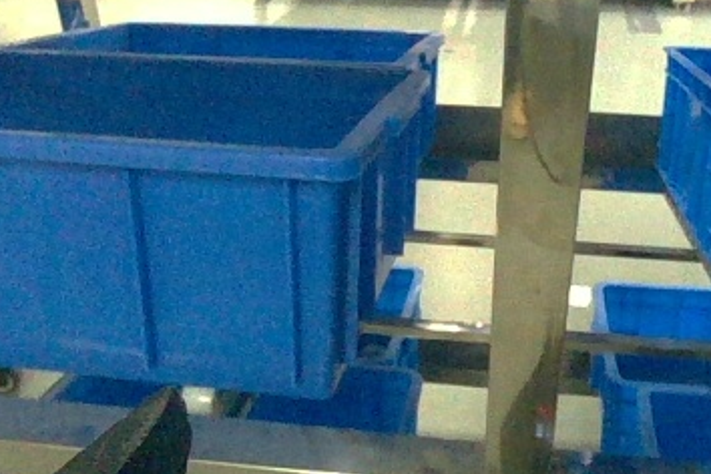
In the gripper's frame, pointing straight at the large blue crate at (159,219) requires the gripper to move down.
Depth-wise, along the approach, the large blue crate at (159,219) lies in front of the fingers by 356 millimeters.
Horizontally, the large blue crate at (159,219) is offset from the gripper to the left.
